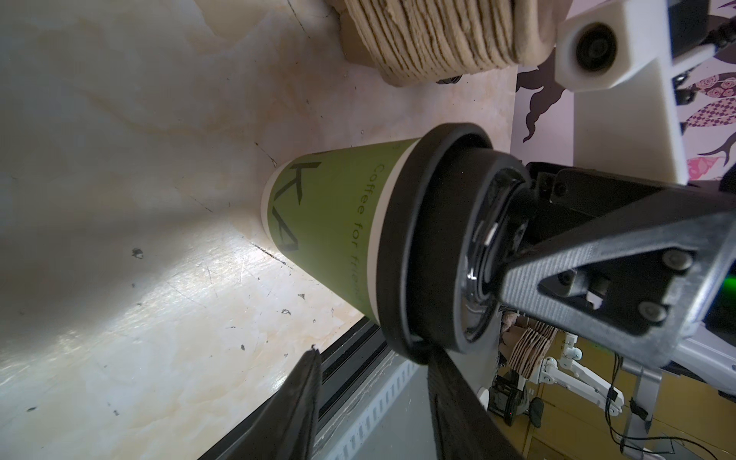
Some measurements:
Q: depth from camera for the point at <641, 277>
Report lengths in millimeters.
A: 108 millimeters
Q: Estimate the camera's range to the point at <219, 292>. Report lengths in millimeters.
A: 141 millimeters
Q: Determine the distance from the point at <219, 292> to the point at <241, 318>. Report lengths in millimeters.
A: 22 millimeters
Q: Which is further into the scene, the point at <209, 348> or the point at <94, 196>?
A: the point at <209, 348>
